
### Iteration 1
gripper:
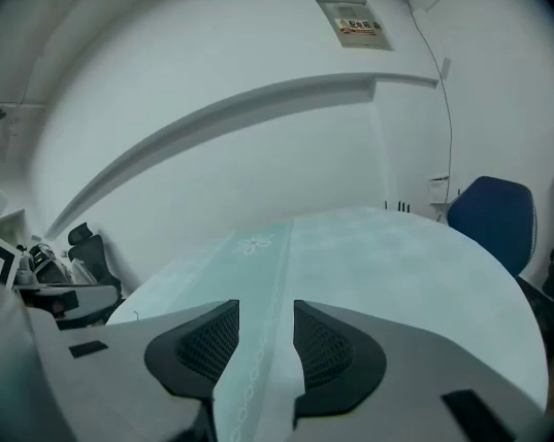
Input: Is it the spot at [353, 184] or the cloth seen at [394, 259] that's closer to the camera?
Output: I'd say the cloth seen at [394, 259].

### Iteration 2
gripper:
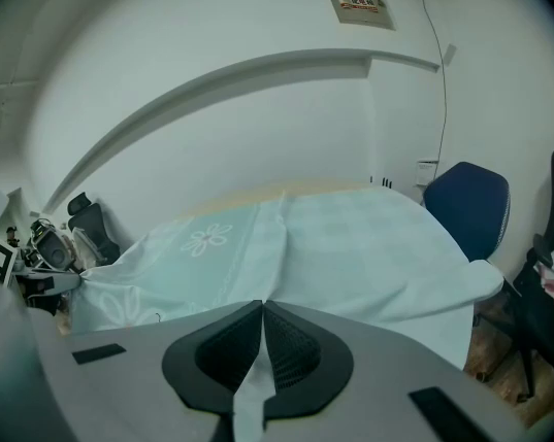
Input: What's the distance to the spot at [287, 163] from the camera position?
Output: 109.5 cm from the camera.
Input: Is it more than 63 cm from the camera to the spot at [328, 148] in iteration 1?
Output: Yes.
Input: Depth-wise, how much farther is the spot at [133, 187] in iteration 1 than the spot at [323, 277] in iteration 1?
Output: Depth difference is 70.2 cm.
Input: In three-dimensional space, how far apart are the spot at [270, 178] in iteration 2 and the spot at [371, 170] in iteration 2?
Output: I'd say 81.0 cm.
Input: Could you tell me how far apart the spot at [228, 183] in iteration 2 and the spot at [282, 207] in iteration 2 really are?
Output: I'd say 80.6 cm.
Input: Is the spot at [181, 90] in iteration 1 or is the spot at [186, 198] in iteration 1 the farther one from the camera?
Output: That would be the spot at [186, 198] in iteration 1.
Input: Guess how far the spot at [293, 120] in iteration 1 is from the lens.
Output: The depth is 91.1 cm.
